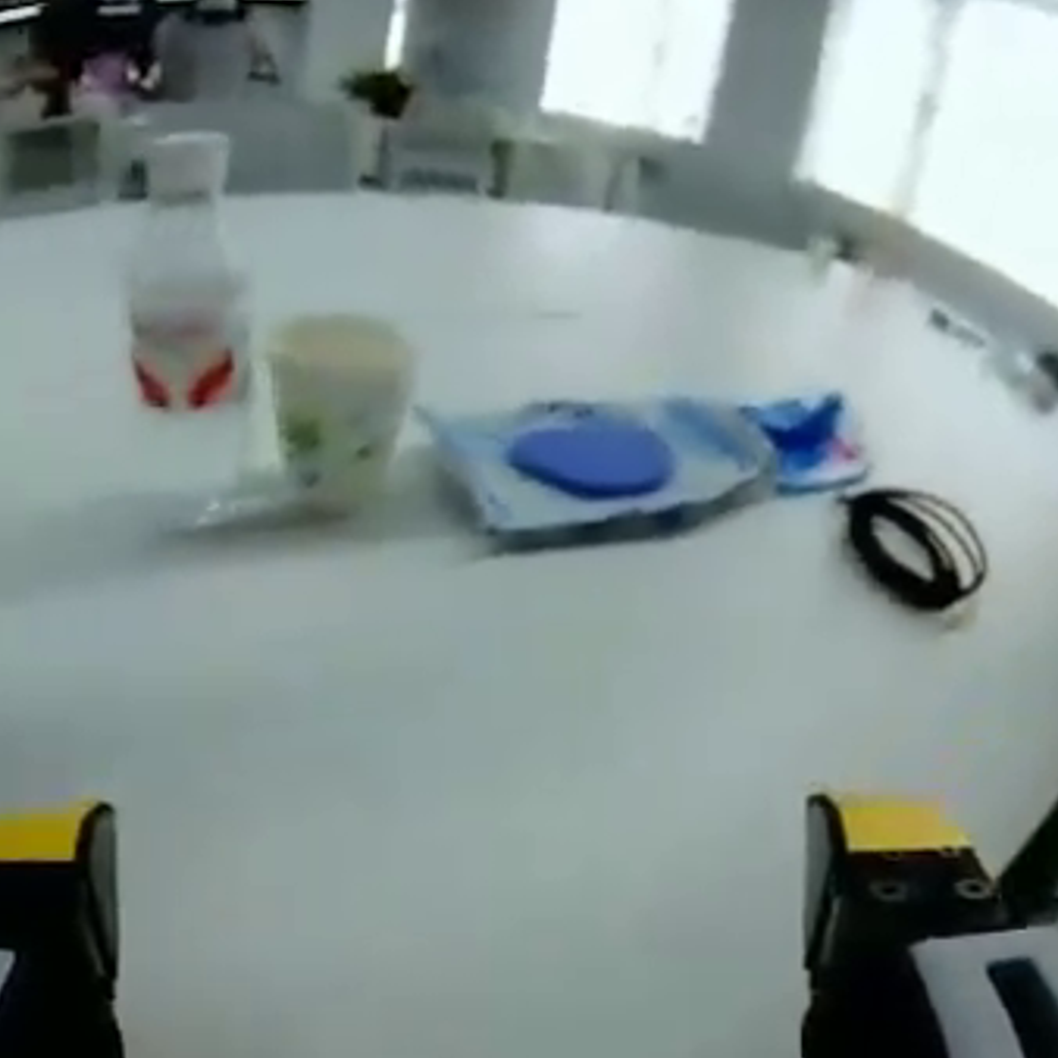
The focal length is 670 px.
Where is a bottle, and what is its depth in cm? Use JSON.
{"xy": [183, 286], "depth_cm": 23.7}
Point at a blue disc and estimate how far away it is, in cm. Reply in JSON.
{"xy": [596, 461], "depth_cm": 37.8}
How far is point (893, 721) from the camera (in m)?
0.255
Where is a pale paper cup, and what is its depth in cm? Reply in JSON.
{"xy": [345, 367], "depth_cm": 27.5}
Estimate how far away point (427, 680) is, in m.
0.254
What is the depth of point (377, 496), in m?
0.340
